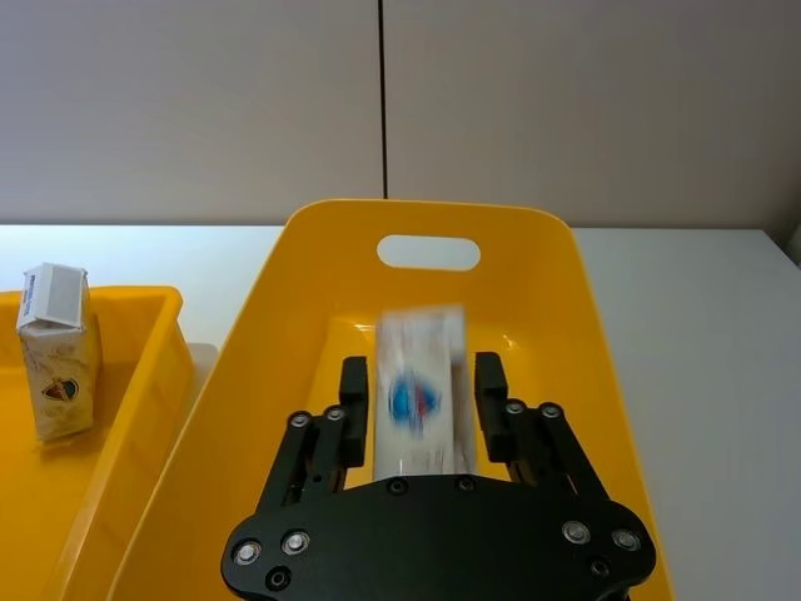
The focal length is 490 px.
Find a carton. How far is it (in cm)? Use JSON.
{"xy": [59, 351], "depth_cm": 29.5}
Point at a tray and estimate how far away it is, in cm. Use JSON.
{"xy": [150, 377], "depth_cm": 30.6}
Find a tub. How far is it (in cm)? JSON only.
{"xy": [250, 377], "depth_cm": 28.5}
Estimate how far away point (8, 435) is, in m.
0.347
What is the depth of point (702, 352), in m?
0.410
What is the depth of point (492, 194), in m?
0.526
